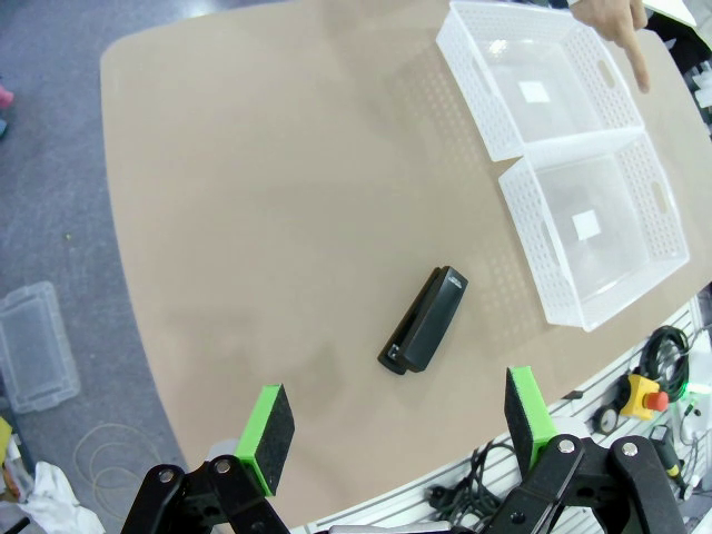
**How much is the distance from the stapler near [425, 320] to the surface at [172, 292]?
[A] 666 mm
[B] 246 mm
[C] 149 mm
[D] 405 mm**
B

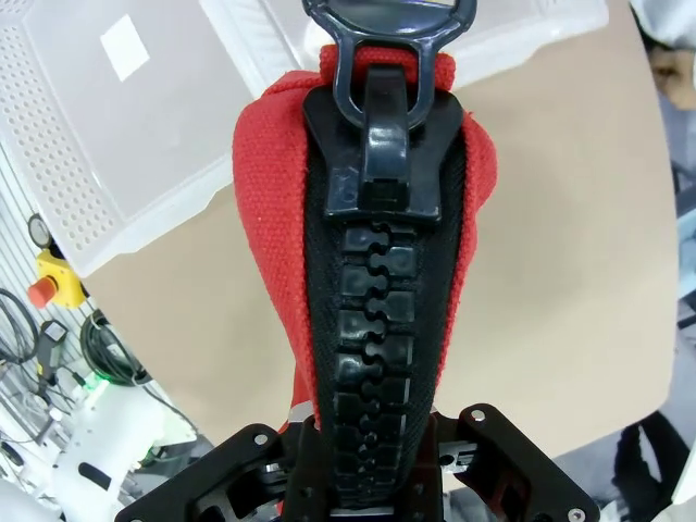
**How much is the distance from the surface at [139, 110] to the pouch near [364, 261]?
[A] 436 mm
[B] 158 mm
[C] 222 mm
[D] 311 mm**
D

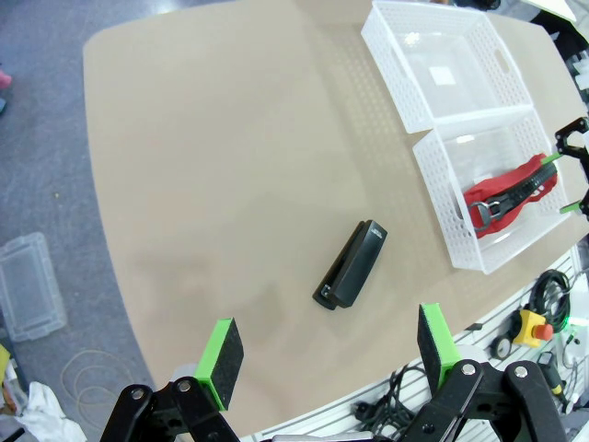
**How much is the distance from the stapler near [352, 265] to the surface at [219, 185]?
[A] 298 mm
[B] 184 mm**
B

